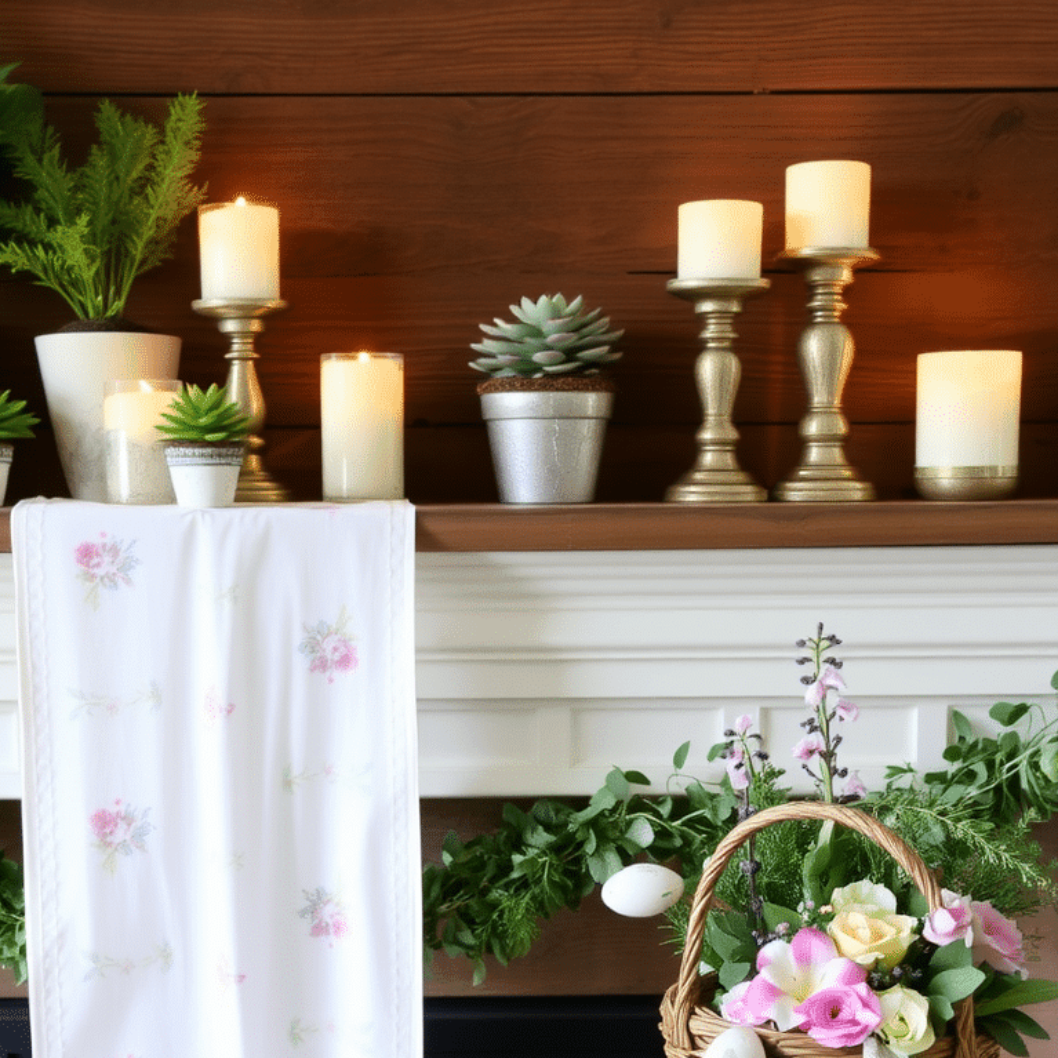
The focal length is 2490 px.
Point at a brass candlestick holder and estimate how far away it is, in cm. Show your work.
Pixel: (825, 381)
Endpoints: (821, 502), (829, 248)
Size in the image = √((829 − 821)² + (502 − 248)²) = 254 px
True size ≈ 25.0 cm
Distance from the camera = focal length × true size / size in the image = 2490 × 25.0 / 254 = 245.1 cm
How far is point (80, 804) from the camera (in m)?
2.381
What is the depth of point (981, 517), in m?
2.352
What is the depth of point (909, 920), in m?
1.687
